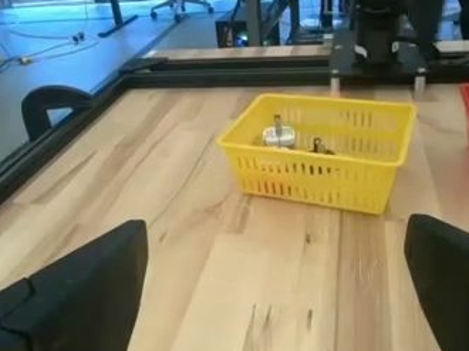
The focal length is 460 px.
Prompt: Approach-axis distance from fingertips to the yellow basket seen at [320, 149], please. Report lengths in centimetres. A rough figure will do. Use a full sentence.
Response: The gripper's remaining advance to be level with the yellow basket seen at [320, 149] is 27 centimetres.

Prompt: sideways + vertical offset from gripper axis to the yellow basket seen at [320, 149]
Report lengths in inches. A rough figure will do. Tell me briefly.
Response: Move 2 inches right and 3 inches down.

